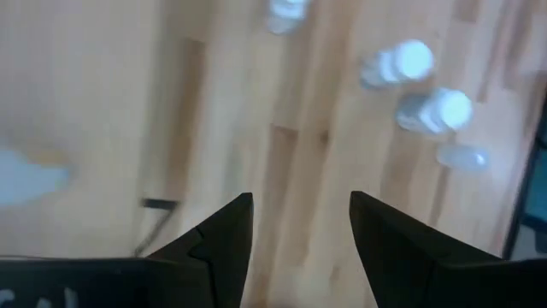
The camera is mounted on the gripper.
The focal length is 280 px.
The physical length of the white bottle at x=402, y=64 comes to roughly 8.7 cm.
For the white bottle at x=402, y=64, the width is 3.9 cm.
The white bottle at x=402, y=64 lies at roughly 29.0 cm from the camera.
